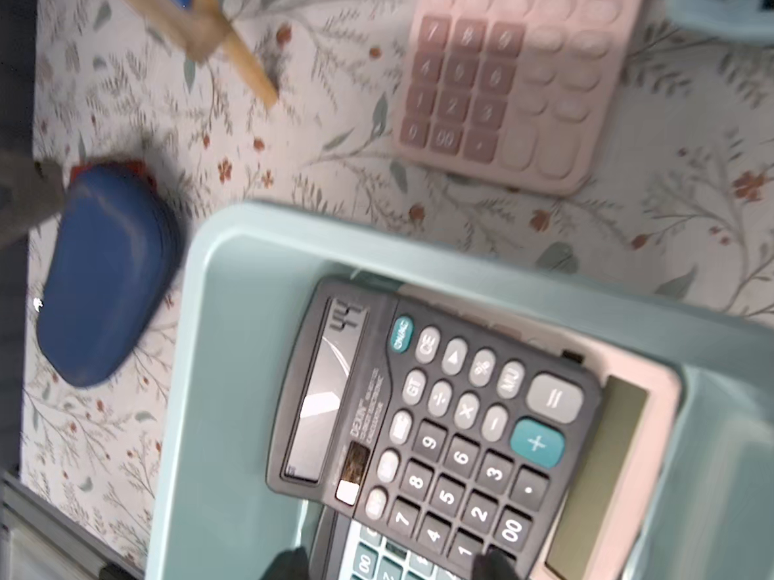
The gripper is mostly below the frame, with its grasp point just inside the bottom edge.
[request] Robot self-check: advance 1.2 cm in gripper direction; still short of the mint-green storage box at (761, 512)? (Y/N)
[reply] Y
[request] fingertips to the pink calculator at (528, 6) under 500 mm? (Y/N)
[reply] Y
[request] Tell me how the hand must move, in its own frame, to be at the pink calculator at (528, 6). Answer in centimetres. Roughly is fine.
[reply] right: 7; up: 12; forward: 22
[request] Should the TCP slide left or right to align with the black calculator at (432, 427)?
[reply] right
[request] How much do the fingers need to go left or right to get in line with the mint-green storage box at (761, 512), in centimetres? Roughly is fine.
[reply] right: 10
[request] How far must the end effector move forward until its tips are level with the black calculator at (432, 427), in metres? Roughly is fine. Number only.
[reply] 0.11
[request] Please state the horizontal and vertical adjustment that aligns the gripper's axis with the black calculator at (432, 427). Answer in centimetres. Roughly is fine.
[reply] right: 2; down: 5
